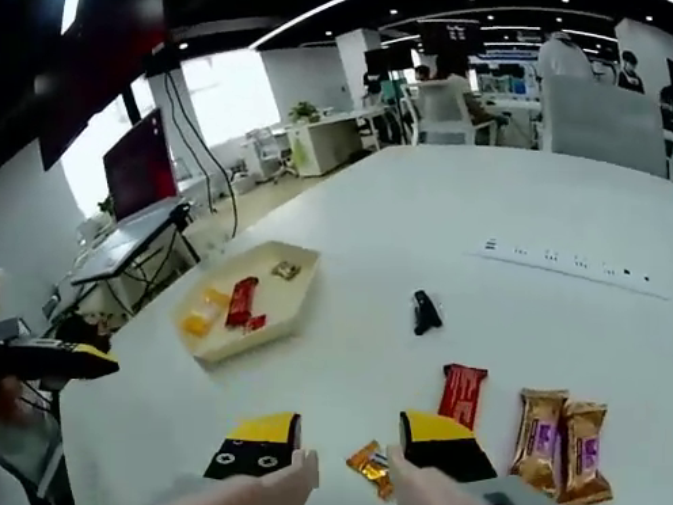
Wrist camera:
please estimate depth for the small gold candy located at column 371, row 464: 15.2cm
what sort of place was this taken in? a bright, open office
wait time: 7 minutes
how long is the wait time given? 7 minutes
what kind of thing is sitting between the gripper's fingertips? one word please candy
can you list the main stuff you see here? wrapped snacks, a tray, a small black object, chairs, screens, people
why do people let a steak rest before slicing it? resting helps the meat hold on to its juices when you cut it.
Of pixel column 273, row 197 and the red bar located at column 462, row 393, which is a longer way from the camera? Pixel column 273, row 197
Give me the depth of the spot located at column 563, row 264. 26.7cm
